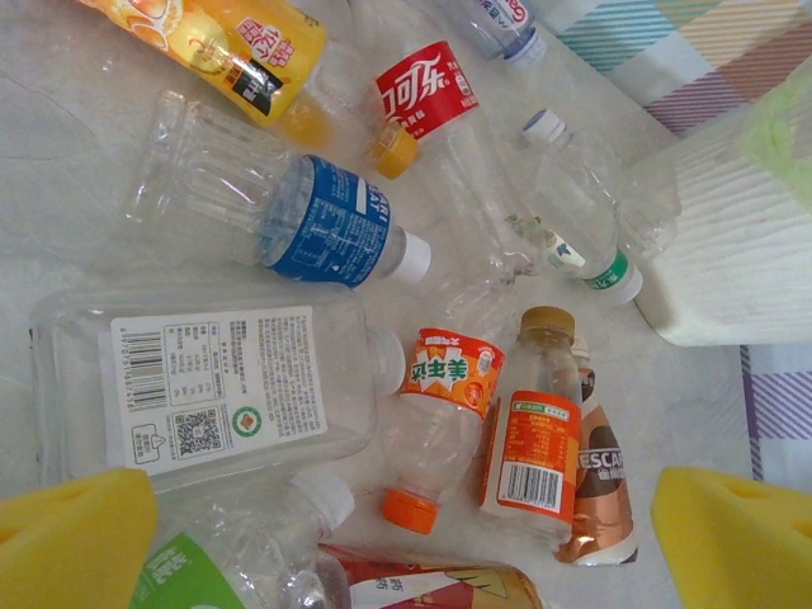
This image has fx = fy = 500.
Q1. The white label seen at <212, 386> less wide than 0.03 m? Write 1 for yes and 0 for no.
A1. 0

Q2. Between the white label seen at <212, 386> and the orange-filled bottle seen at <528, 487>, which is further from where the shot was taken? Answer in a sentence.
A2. Comparing the orange-filled bottle seen at <528, 487> with the white label seen at <212, 386>, the object at greater depth is the orange-filled bottle.

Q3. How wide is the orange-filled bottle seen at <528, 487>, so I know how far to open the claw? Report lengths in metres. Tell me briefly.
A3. The orange-filled bottle seen at <528, 487> measures 0.053 m across.

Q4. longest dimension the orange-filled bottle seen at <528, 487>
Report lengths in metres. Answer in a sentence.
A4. The longest side of the orange-filled bottle seen at <528, 487> is approximately 0.151 m.

